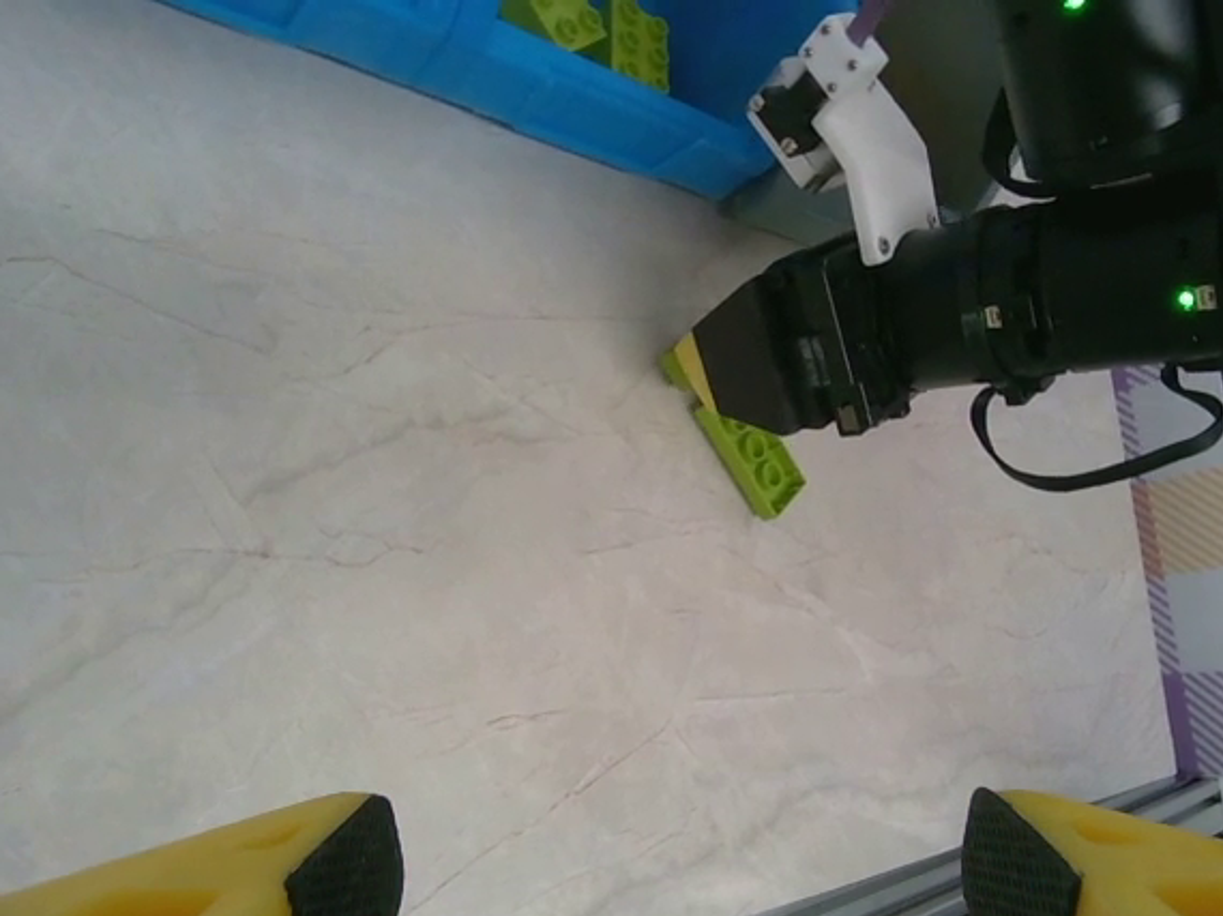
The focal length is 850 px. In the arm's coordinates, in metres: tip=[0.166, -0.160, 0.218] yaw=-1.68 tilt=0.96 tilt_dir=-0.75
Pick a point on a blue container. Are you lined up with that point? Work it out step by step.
Blue container: at (430, 54)
Spot straight below the gripper: (217, 782)
Gap right in the picture ≈ 0.024 m
Gap up in the picture ≈ 0.237 m
Picture right, in the arm's axes = (cos(yaw), sin(yaw)) = (cos(-1.68), sin(-1.68)) = (-0.109, -0.994)
Picture up, in the arm's axes = (-sin(yaw), cos(yaw)) = (0.994, -0.109)
Move = gap right × picture right + gap up × picture up = 0.024 × (-0.109, -0.994) + 0.237 × (0.994, -0.109) = (0.233, -0.050) m
Goal = tip + move = (0.166, -0.160) + (0.233, -0.050) = (0.399, -0.210) m
Distance to move = √(0.233² + (-0.050)²) = 0.238 m
Lined up (within 0.02 m)? 0.238 ≥ 0.02, so no
